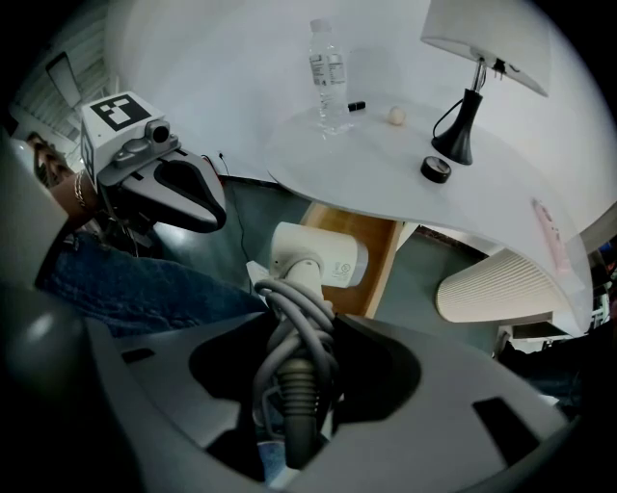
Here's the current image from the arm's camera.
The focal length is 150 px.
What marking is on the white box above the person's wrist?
It has a black and white square marker pattern on it.
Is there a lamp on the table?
Yes, a lamp with a black base and a pale shade is on the table.
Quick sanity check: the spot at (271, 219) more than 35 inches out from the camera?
Yes
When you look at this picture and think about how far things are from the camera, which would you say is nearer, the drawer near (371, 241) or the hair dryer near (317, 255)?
The hair dryer
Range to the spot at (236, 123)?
33.1 inches
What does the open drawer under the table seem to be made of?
Light brown wood
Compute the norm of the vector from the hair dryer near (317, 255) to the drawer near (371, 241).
12.2 inches
